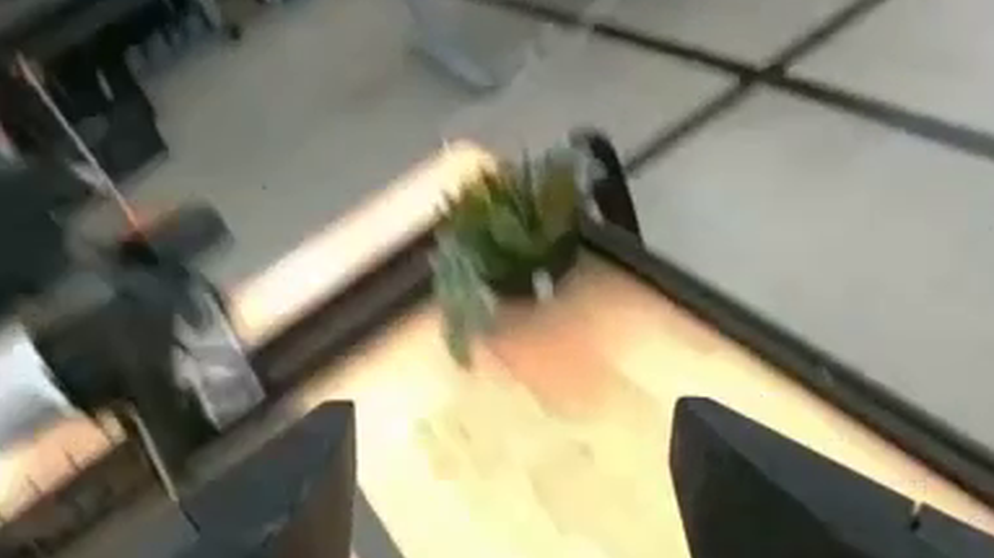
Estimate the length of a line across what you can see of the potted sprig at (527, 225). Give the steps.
Real span ~ 14.2 cm
Endpoints: (437, 297), (578, 186)
Span in the image = sqrt((578 - 437)**2 + (297 - 186)**2) = 179 px
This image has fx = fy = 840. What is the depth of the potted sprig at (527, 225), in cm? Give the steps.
Distance = focal length * real span / span in the image = 840 * 14.2 / 179 = 66.6 cm
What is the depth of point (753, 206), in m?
1.891
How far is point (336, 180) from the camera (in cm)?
271.7
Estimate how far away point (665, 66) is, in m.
2.453
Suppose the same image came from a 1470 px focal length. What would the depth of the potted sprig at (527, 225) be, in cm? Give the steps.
Distance = focal length * real span / span in the image = 1470 * 14.2 / 179 = 116.6 cm
